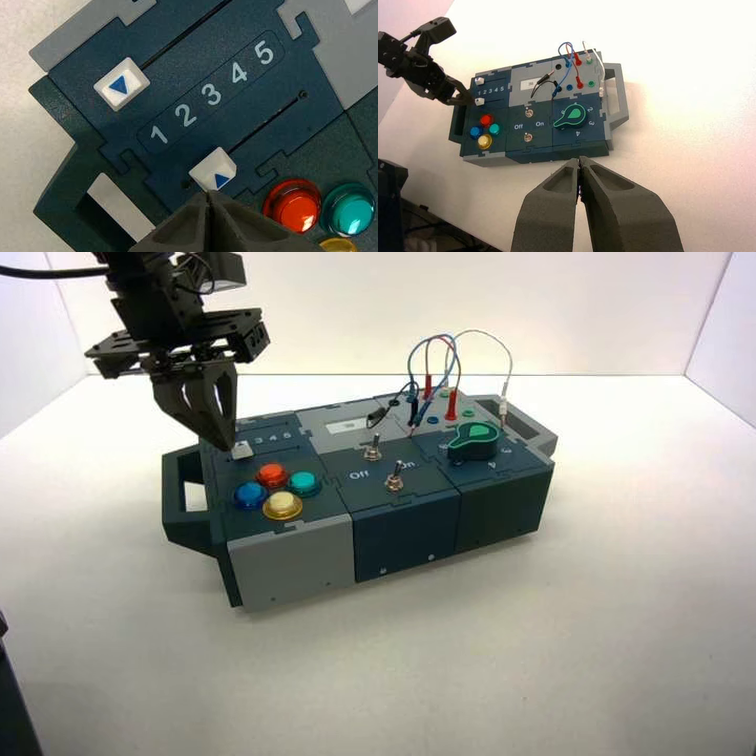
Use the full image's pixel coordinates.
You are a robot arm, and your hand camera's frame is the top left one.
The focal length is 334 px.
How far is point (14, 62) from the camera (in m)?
0.21
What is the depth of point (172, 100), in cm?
14.6
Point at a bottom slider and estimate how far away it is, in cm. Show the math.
Pixel: (213, 169)
Edge pixels: (198, 185), (230, 158)
Size in pixels = √((230 − 198)² + (185 − 158)²) = 42 px
Real size ≈ 1.9 cm
Distance = focal length × real size ÷ size in pixels = 334 × 1.9 ÷ 42 = 15.1 cm
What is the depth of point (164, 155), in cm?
15.3
